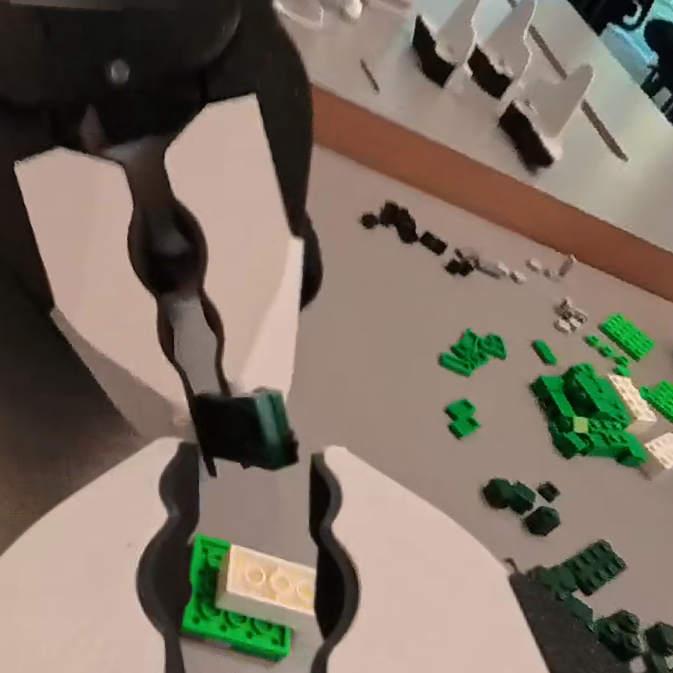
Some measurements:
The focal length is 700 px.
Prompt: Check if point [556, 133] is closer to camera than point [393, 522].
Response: No.

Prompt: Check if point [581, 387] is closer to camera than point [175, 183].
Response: No.

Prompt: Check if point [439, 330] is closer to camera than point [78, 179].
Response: No.

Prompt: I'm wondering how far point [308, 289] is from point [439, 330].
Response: 165 mm.

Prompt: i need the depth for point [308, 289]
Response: 219 mm.

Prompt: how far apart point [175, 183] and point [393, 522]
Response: 113 mm.

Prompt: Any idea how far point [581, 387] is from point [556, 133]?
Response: 227 mm.

